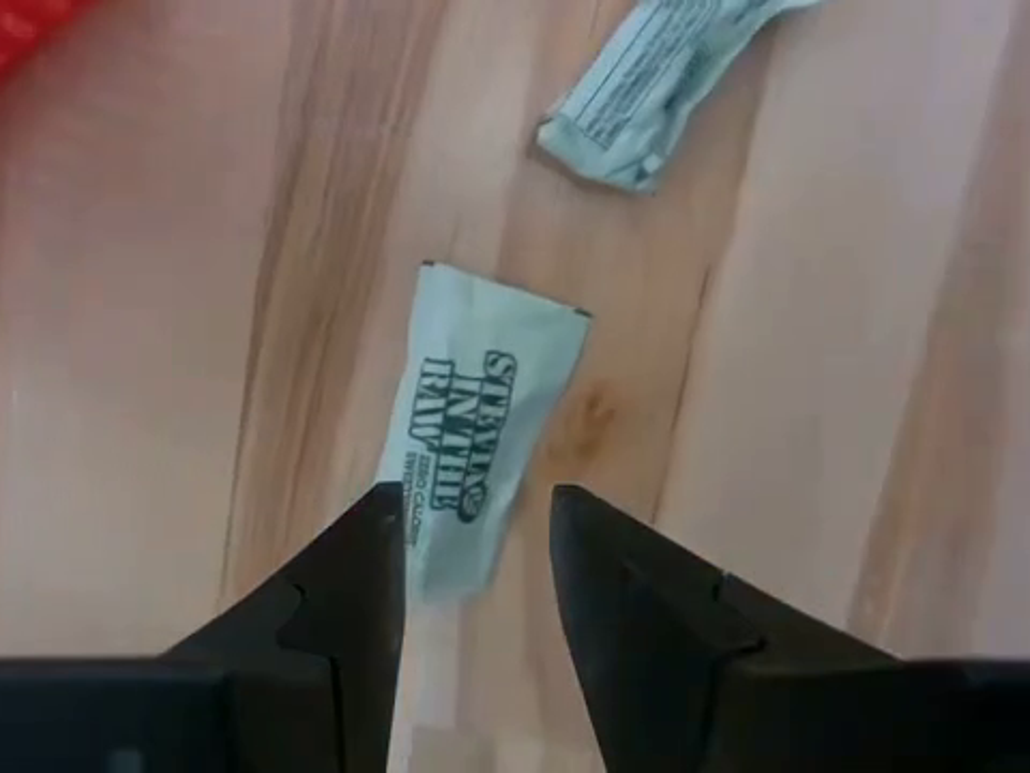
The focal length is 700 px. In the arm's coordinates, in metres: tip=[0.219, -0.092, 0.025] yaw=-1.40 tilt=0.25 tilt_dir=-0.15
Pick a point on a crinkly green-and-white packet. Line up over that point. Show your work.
Crinkly green-and-white packet: pixel (494, 340)
Where the gripper would land: (459, 477)
Error right in the picture ~ 0.007 m
Error up in the picture ~ 0.026 m
Picture right, in the arm's axes = (cos(yaw), sin(yaw)) = (cos(-1.40), sin(-1.40)) = (0.170, -0.985)
Picture up, in the arm's axes = (-sin(yaw), cos(yaw)) = (0.985, 0.170)
Move = error right * picture right + error up * picture up = 0.007 * (0.170, -0.985) + 0.026 * (0.985, 0.170) = (0.027, -0.002) m
Target = tip + move = (0.219, -0.092) + (0.027, -0.002) = (0.246, -0.094) m
Distance to move = sqrt(0.027**2 + (-0.002)**2) = 0.027 m
Lined up to begin with (within 0.02 m)? 0.027 >= 0.02, so no
